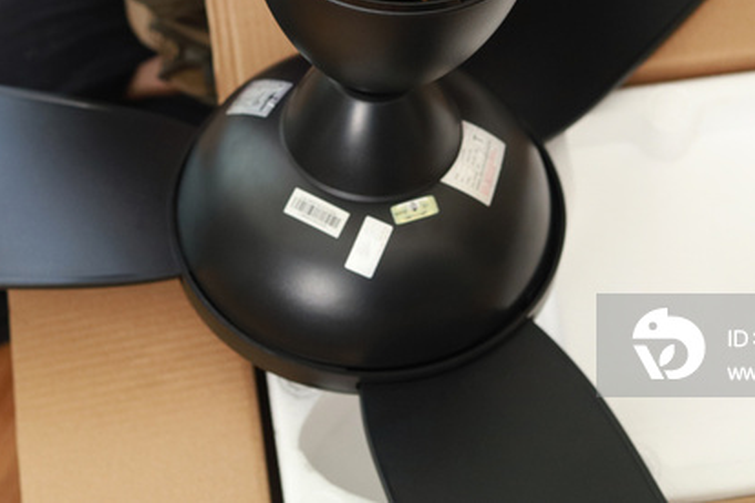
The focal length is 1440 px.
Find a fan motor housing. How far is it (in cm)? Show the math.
Position in the image: (360, 237)
Edge pixels: (177, 226), (560, 241)
Apparent size = √((560 - 177)² + (241 - 226)²) = 383 px
Physical size ≈ 18.4 cm
Depth = focal length · physical size / apparent size = 1440 · 18.4 / 383 = 69.2 cm
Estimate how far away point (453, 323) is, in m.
0.68
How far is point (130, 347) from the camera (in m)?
0.77
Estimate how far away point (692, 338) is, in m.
0.79
